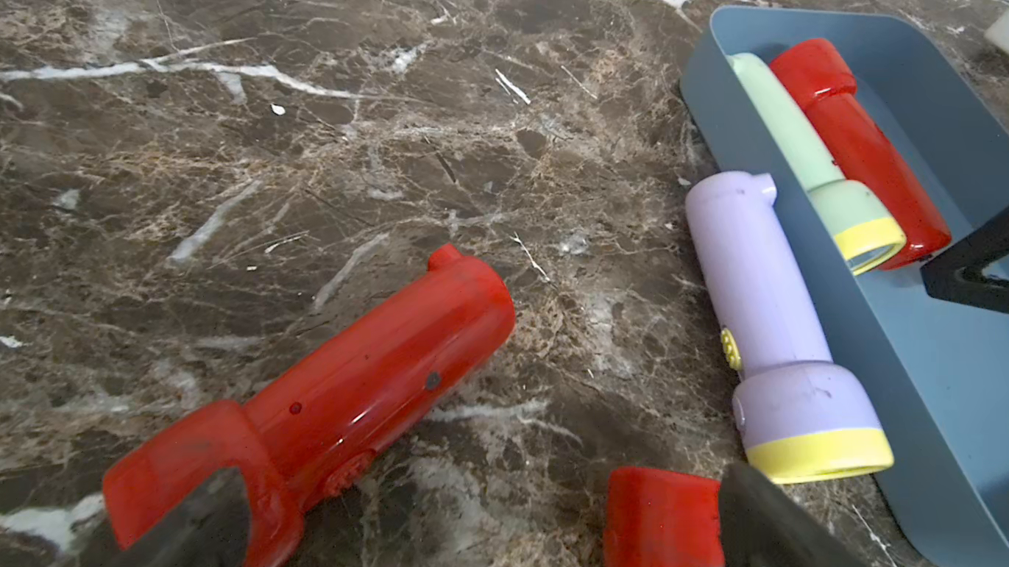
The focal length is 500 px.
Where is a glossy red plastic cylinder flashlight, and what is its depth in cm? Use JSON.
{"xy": [809, 67], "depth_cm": 27.8}
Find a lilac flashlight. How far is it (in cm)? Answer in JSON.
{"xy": [805, 416], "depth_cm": 17.3}
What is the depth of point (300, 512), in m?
0.132
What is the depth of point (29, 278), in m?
0.168
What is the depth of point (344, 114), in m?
0.232
